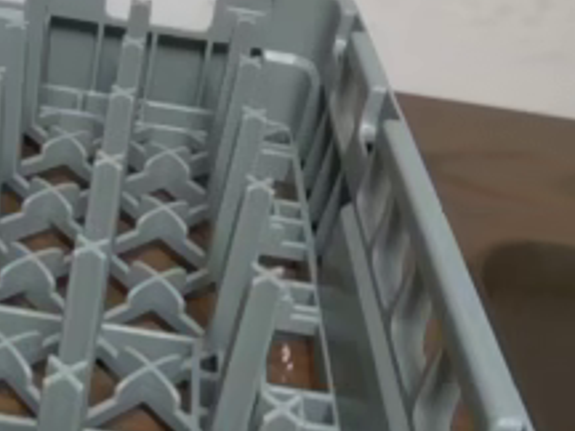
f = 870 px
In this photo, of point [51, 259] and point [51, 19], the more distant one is point [51, 19].
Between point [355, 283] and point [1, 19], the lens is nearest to point [355, 283].
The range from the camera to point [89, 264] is 0.259 metres.
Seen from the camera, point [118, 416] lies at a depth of 0.317 metres.
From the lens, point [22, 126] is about 0.440 metres away.
